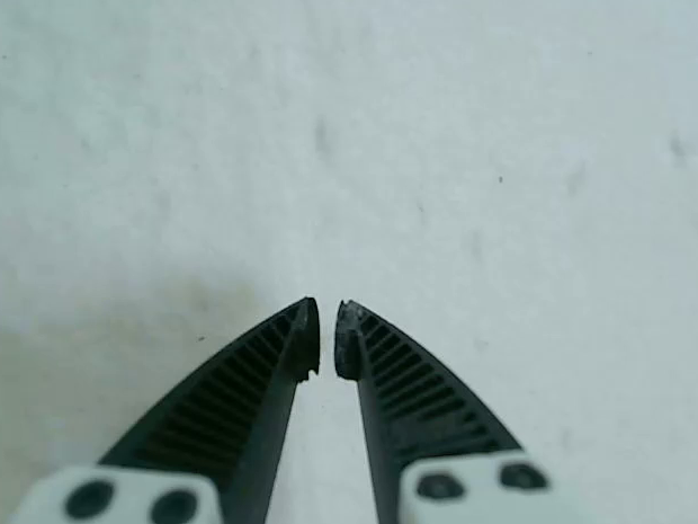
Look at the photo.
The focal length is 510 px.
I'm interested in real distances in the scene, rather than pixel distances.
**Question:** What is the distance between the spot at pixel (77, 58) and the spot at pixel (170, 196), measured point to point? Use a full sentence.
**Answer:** Taking depth into account, the spot at pixel (77, 58) and the spot at pixel (170, 196) are 4.5cm apart.

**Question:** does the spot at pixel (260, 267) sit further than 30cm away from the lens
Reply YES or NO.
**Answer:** NO

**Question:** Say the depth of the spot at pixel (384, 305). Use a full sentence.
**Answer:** Measured from the camera, the spot at pixel (384, 305) is 16.1cm away.

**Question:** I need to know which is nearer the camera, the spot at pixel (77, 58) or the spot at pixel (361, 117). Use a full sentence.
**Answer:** Comparing the spot at pixel (77, 58) and the spot at pixel (361, 117), the smaller distance from the camera belongs to the spot at pixel (77, 58).

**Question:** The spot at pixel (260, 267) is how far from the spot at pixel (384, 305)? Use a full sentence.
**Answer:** The estimated distance from the spot at pixel (260, 267) to the spot at pixel (384, 305) is 4.1cm.

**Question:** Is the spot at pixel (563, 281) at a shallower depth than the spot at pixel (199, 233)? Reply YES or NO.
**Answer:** NO

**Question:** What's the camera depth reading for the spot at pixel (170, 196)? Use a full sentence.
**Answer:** The camera's distance to the spot at pixel (170, 196) comes out to 14.3cm.

